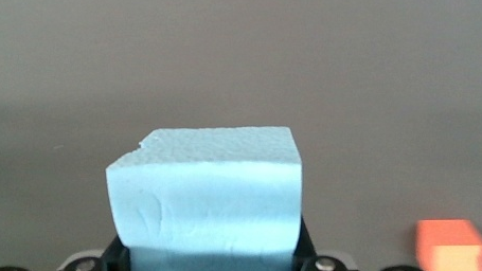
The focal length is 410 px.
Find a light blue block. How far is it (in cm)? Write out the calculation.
Location: (206, 200)
Opposite edges: (121, 237), (298, 233)
Apparent size = √((298 − 121)² + (237 − 233)²) = 177 px
Actual size ≈ 5.4 cm
Distance from the camera = focal length × actual size / apparent size = 410 × 5.4 / 177 = 12.5 cm
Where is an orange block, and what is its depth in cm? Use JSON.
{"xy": [452, 250], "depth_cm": 52.1}
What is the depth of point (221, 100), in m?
0.565
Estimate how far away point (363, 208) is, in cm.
57.9
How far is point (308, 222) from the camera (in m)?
0.593
